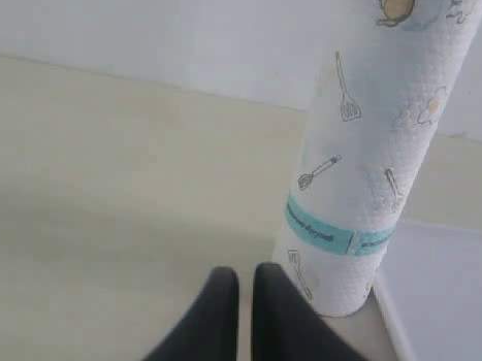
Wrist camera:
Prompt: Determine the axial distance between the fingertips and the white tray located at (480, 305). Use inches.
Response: 10.0 inches

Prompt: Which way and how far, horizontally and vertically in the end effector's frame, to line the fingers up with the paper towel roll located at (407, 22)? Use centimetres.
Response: Right 8.1 centimetres; up 6.0 centimetres

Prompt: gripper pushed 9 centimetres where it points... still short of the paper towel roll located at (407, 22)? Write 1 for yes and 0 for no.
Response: 1

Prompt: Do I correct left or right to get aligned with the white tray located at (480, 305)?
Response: Right

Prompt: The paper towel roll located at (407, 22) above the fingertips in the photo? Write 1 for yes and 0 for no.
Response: 1

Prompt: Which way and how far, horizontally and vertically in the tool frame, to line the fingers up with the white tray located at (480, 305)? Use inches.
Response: Right 7.4 inches; down 6.4 inches

